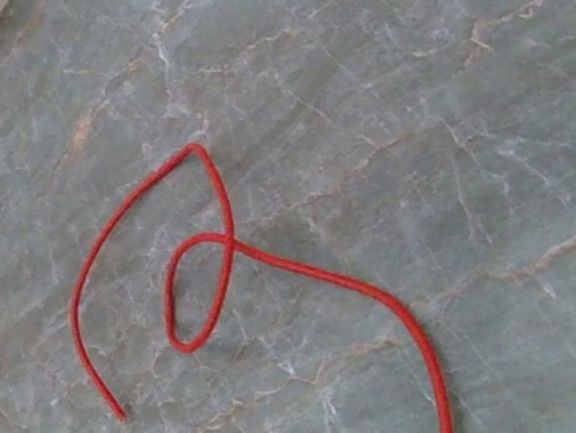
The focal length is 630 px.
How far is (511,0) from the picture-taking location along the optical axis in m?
0.193

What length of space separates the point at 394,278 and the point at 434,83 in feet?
0.201

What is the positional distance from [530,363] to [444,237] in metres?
0.042

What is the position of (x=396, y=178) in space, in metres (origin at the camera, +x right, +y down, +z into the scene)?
(0.033, -0.012, 0.201)

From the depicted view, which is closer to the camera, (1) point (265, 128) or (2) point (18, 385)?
(1) point (265, 128)

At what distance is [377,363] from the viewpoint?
191mm

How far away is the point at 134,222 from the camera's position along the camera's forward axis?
0.266 meters

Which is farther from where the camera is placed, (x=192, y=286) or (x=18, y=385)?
(x=18, y=385)

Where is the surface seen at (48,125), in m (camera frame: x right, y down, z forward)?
(-0.127, -0.048, 0.321)

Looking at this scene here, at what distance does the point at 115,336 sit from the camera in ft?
0.848

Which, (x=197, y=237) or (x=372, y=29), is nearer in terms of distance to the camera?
(x=372, y=29)

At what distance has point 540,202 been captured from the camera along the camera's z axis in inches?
6.91

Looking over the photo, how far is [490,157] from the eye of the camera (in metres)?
0.186

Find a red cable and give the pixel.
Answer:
(184, 296)

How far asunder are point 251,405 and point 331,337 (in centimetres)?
3.9

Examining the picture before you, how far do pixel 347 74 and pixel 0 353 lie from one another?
0.223 meters

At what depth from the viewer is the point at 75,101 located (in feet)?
1.021

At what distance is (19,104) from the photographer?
1.126ft
